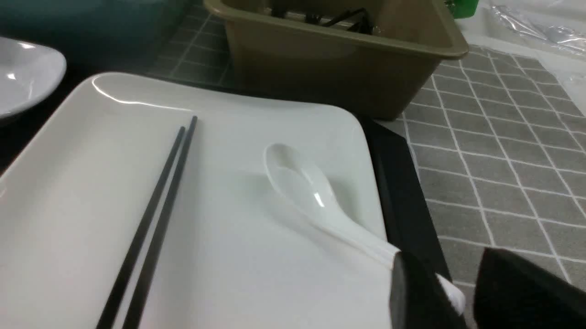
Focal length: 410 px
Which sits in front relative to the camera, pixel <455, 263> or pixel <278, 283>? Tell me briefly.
The nearer one is pixel <278, 283>.
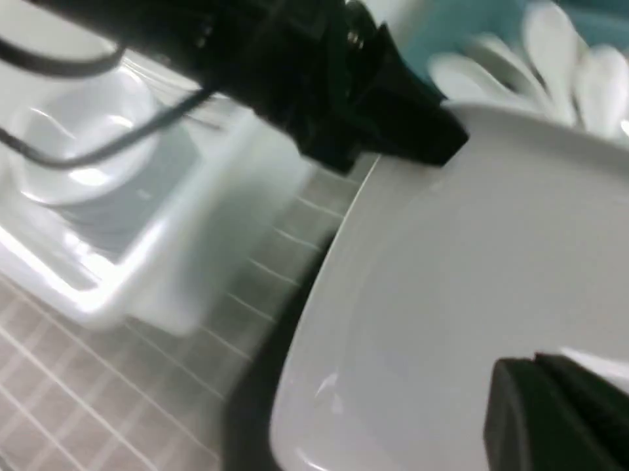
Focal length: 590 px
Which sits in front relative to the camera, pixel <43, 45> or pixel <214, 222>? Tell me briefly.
The nearer one is pixel <214, 222>.
